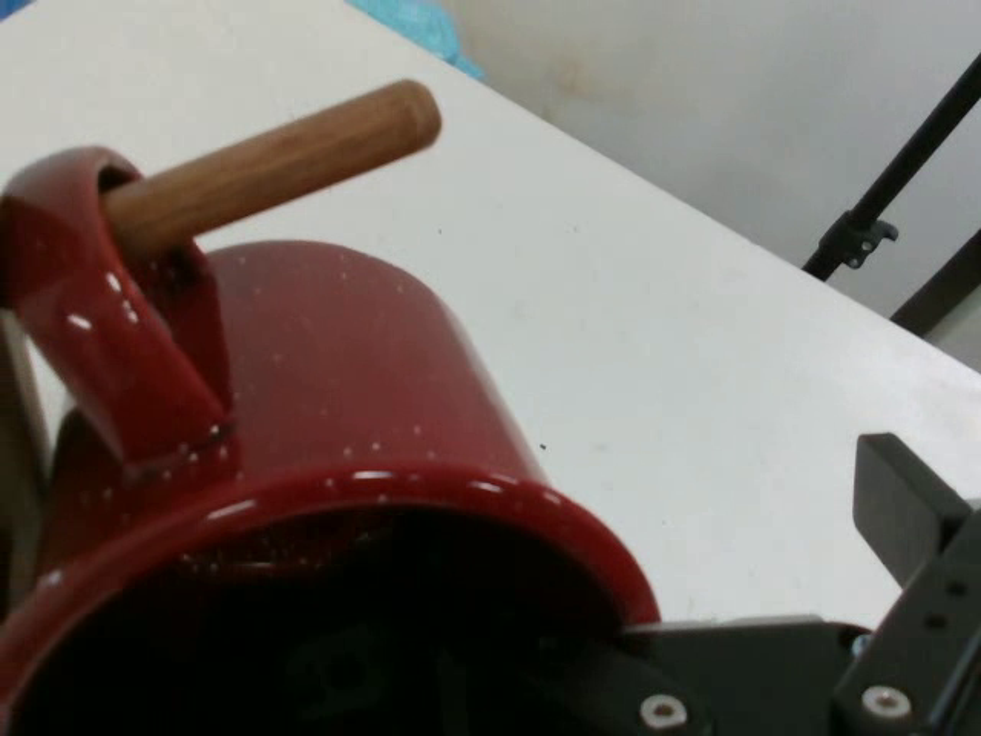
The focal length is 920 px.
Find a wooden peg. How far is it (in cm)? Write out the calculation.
Pixel: (275, 161)
Edge pixels: (114, 229), (436, 104)
Span in pixels = √((436 − 114)² + (229 − 104)²) = 345 px
Actual span ≈ 4.5 cm
Distance = focal length × actual span / span in pixels = 920 × 4.5 / 345 = 12.0 cm
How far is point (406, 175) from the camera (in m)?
0.52
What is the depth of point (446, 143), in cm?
54.3
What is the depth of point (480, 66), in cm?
107.2
